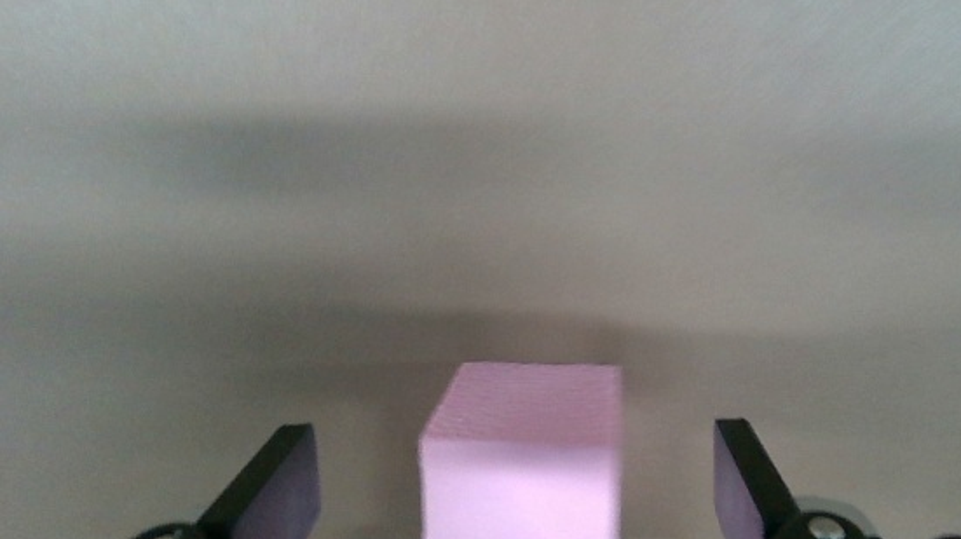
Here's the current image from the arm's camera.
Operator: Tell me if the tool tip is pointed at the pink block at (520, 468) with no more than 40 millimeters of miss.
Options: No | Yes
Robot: Yes
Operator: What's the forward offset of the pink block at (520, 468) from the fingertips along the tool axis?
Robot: 0.015 meters
